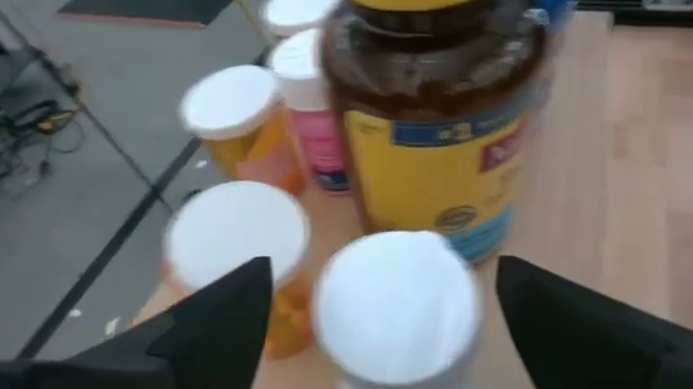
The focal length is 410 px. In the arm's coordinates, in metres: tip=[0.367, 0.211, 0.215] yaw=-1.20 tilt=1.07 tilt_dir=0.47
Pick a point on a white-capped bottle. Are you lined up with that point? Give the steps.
White-capped bottle: at (394, 309)
Where the gripper would land if lowered straight down: (387, 276)
Error right in the image ≈ 0.002 m
Error up in the image ≈ -0.015 m
Image right, in the arm's axes = (cos(yaw), sin(yaw)) = (cos(-1.20), sin(-1.20)) = (0.362, -0.932)
Image up, in the arm's axes = (-sin(yaw), cos(yaw)) = (0.932, 0.362)
Move = error right × image right + error up × image up = 0.002 × (0.362, -0.932) + (-0.015) × (0.932, 0.362) = (-0.013, -0.007) m
New position = tip + move = (0.367, 0.211) + (-0.013, -0.007) = (0.354, 0.204) m
Distance to move = √((-0.013)² + (-0.007)²) = 0.015 m
Lined up (within 0.02 m)? 0.015 < 0.02, so yes
